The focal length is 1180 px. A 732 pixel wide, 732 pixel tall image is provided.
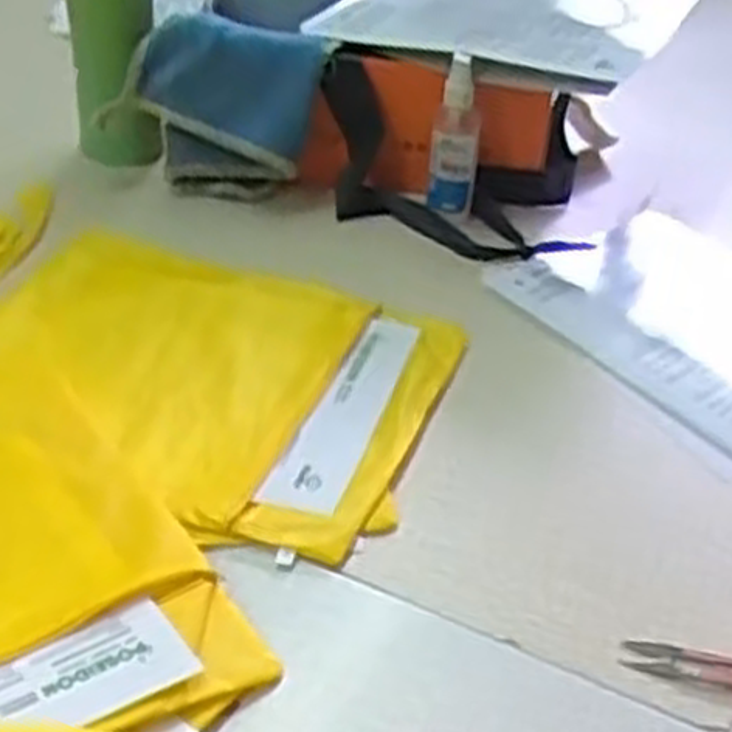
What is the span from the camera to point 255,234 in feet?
3.390

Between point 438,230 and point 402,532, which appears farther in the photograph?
point 438,230

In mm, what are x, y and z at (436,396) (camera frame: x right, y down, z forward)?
(50, 22, 829)

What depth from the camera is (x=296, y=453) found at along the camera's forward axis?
772 mm

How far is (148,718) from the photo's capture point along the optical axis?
1.925ft

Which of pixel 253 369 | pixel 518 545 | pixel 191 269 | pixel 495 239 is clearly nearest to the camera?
pixel 518 545

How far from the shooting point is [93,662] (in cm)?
60.9

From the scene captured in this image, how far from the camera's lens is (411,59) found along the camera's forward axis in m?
0.965

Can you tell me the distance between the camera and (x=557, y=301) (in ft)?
3.142

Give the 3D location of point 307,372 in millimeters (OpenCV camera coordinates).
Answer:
(-40, 6, 843)

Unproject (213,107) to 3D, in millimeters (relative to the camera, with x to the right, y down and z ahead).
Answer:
(-118, -200, 971)

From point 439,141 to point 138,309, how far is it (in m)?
0.280

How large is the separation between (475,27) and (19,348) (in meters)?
0.469

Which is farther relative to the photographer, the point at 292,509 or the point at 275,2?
the point at 275,2

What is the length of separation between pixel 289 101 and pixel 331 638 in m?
0.485

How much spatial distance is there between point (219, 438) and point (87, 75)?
386mm

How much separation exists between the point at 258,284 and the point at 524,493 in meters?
0.271

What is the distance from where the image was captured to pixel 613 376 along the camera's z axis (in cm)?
88.4

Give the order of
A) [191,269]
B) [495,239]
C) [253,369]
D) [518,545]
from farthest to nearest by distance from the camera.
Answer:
[495,239] > [191,269] > [253,369] > [518,545]

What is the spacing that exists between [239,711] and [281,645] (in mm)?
50

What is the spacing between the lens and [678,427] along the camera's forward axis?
2.754ft

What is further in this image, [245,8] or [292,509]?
[245,8]

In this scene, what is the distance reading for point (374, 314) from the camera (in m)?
0.889
